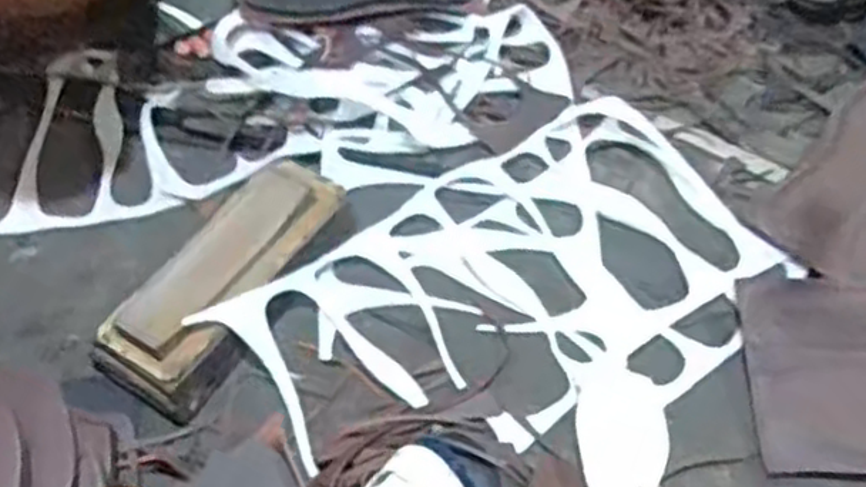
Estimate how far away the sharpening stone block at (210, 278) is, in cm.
77.5
